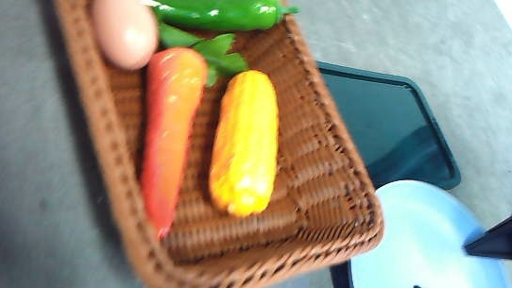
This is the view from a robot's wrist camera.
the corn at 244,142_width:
4.7 cm
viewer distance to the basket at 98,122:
23.8 cm
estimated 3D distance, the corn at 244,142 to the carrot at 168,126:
5.2 cm
